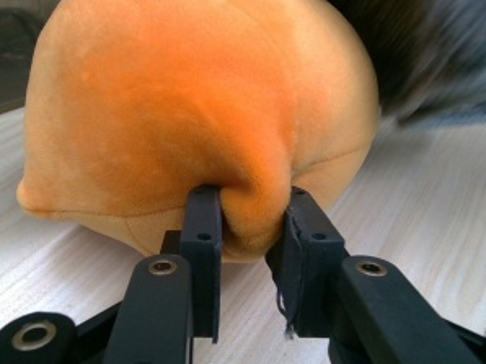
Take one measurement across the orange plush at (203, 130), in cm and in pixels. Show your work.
Physical span ≈ 12.3 cm
Edge pixels: (26, 130), (374, 130)
Span in pixels = 374 - 26 = 348 px
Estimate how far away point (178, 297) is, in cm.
6.2
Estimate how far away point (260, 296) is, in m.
0.158
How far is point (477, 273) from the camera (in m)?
0.181
